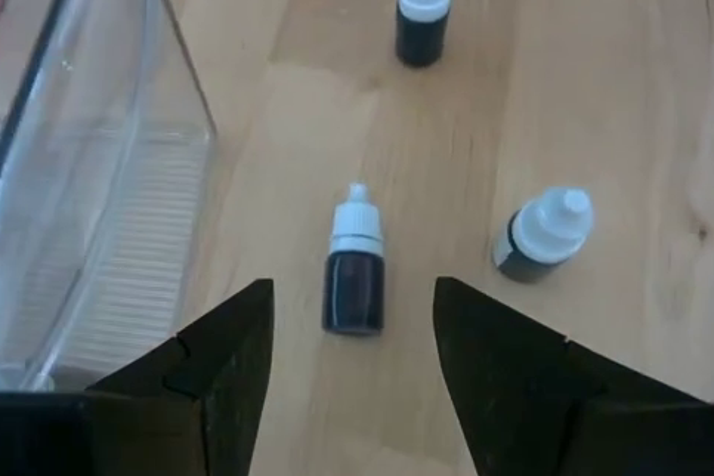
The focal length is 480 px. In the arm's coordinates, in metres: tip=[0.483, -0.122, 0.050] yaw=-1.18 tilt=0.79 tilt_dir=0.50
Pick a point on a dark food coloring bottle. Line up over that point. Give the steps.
Dark food coloring bottle: pixel (354, 306)
Where the gripper would land: (361, 336)
Error right in the image ≈ -0.002 m
Error up in the image ≈ 0.008 m
Image right, in the arm's axes = (cos(yaw), sin(yaw)) = (cos(-1.18), sin(-1.18)) = (0.381, -0.925)
Image up, in the arm's axes = (-sin(yaw), cos(yaw)) = (0.925, 0.381)
Move = error right × image right + error up × image up = -0.002 × (0.381, -0.925) + 0.008 × (0.925, 0.381) = (0.007, 0.005) m
Target = tip + move = (0.483, -0.122) + (0.007, 0.005) = (0.490, -0.117) m
Length of the move = √(0.007² + 0.005²) = 0.009 m
Lined up before moving (within 0.02 m)? 0.009 < 0.02, so yes
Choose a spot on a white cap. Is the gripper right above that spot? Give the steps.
White cap: pixel (357, 222)
Where the gripper would land: (361, 336)
Error right in the image ≈ 0.000 m
Error up in the image ≈ 0.035 m
Image right, in the arm's axes = (cos(yaw), sin(yaw)) = (cos(-1.18), sin(-1.18)) = (0.381, -0.925)
Image up, in the arm's axes = (-sin(yaw), cos(yaw)) = (0.925, 0.381)
Move = error right × image right + error up × image up = 0.000 × (0.381, -0.925) + 0.035 × (0.925, 0.381) = (0.032, 0.013) m
Target = tip + move = (0.483, -0.122) + (0.032, 0.013) = (0.515, -0.109) m
Length of the move = √(0.032² + 0.013²) = 0.035 m
Lined up (within 0.02 m)? 0.035 ≥ 0.02, so no
